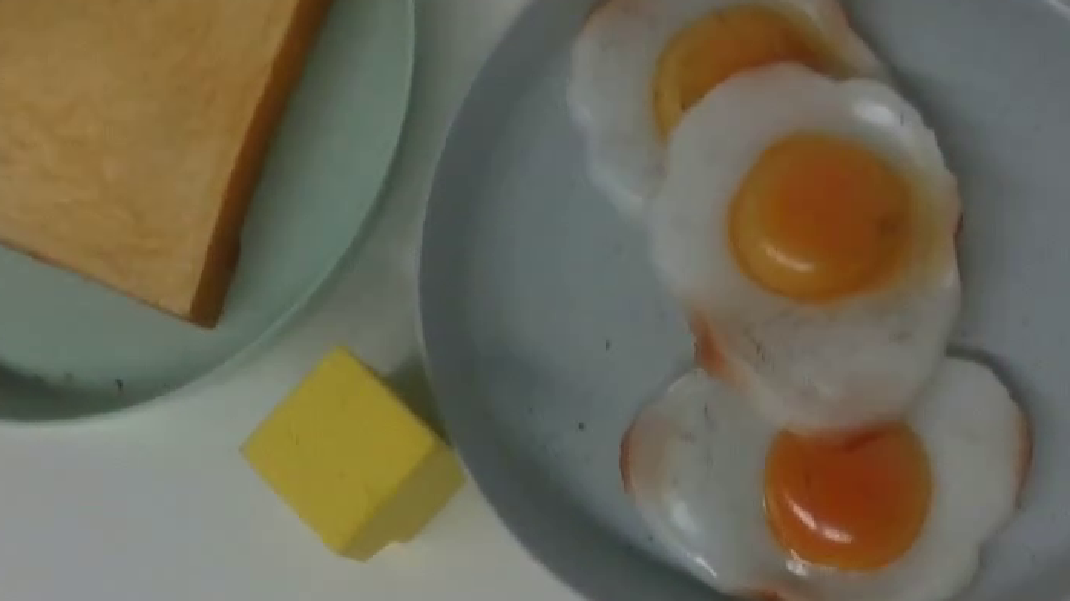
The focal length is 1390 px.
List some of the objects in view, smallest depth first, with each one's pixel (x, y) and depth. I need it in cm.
- fried egg: [804, 223]; 31.3 cm
- yellow cube: [362, 471]; 31.7 cm

